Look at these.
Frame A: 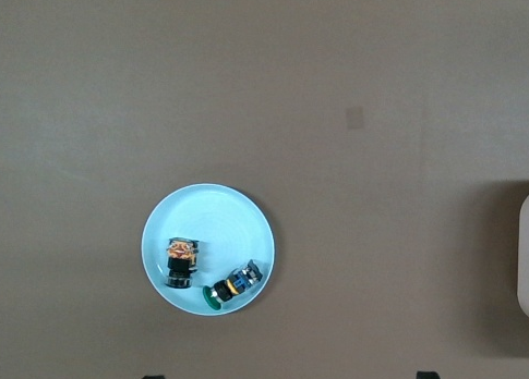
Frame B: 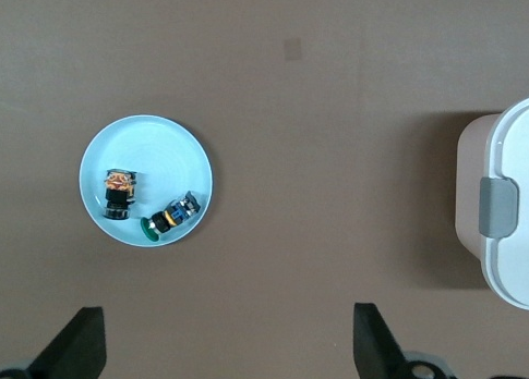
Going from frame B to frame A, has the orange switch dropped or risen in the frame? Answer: dropped
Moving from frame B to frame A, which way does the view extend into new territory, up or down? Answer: up
